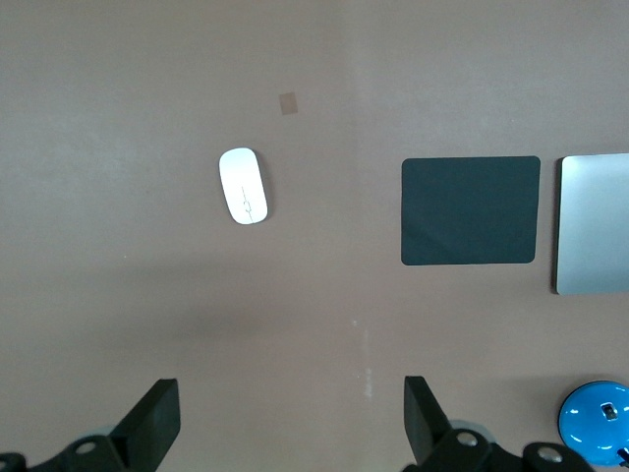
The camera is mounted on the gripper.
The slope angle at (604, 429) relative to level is 13°.
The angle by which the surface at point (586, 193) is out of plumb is 90°.
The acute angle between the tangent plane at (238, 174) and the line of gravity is 87°.
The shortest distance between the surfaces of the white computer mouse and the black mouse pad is 202 millimetres.
